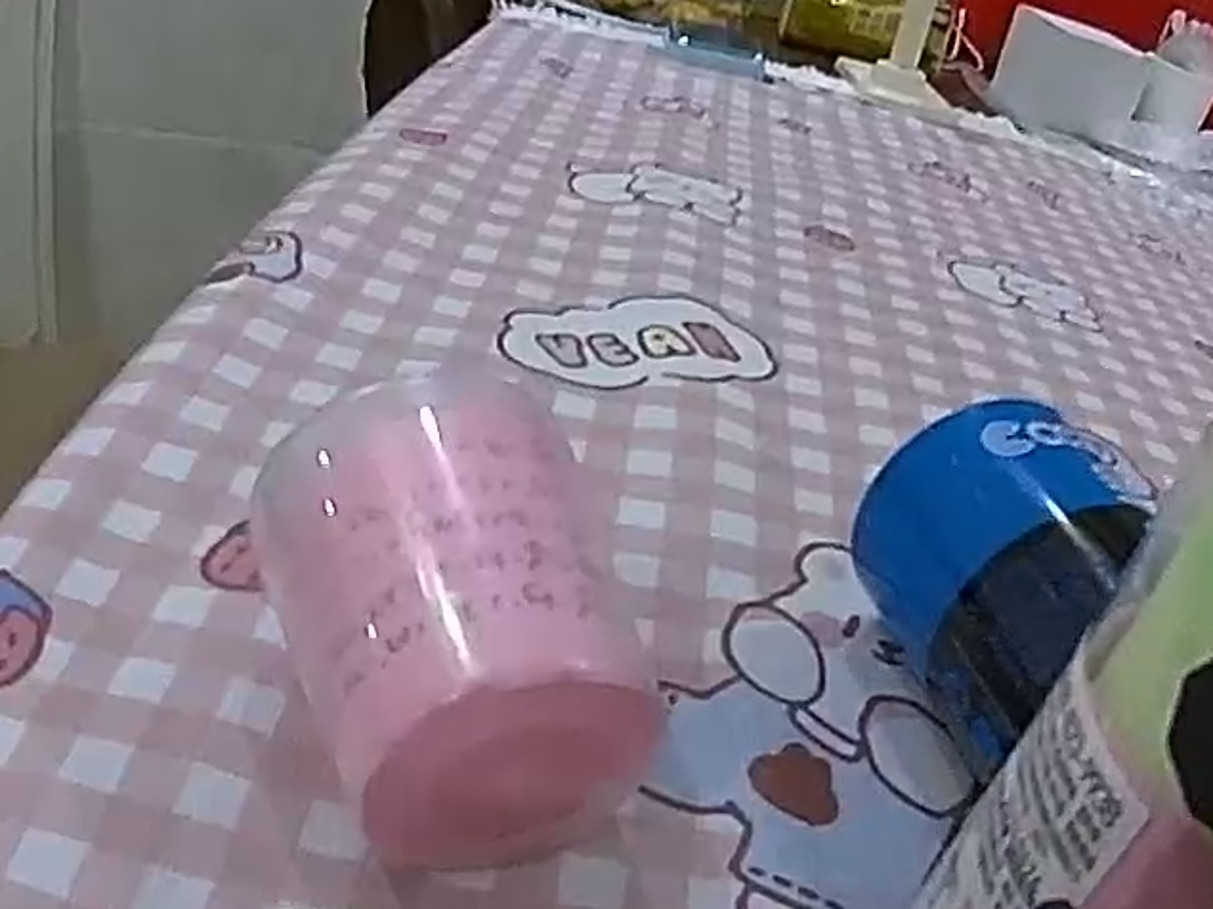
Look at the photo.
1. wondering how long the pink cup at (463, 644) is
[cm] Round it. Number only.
9
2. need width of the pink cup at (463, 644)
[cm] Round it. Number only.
6
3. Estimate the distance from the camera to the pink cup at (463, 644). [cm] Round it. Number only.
18
